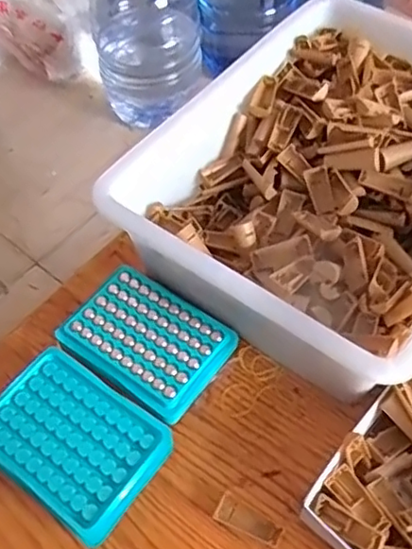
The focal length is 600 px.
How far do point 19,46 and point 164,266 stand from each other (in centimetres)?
125.9

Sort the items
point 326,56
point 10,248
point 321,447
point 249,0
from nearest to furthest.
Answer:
1. point 321,447
2. point 326,56
3. point 10,248
4. point 249,0

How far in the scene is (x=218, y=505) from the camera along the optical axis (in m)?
0.445

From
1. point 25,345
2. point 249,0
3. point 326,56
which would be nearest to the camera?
point 25,345

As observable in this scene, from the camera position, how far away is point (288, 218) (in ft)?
1.811

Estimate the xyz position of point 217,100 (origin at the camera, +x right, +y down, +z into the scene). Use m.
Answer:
(0.011, -0.161, 0.561)

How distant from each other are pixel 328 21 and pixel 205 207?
0.244m

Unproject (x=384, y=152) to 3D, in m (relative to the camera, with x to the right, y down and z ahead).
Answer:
(0.161, -0.110, 0.545)

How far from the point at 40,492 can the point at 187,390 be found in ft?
0.440

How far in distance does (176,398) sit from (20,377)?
0.126 metres

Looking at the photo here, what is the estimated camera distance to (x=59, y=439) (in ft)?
1.490

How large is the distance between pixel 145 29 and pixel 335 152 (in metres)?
0.977

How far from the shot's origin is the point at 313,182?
21.98 inches

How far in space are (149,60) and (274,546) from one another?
128.5 cm

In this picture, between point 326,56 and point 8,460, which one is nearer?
point 8,460

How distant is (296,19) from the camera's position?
0.620 metres

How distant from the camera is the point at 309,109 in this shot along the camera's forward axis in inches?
22.67

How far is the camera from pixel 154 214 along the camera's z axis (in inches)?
21.16

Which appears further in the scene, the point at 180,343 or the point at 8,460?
the point at 180,343

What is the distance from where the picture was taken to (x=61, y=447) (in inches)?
17.77

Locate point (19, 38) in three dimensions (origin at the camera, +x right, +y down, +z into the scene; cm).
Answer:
(-47.5, -60.1, 153.7)

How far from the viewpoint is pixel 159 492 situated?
0.462 metres

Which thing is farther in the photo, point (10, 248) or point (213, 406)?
point (10, 248)
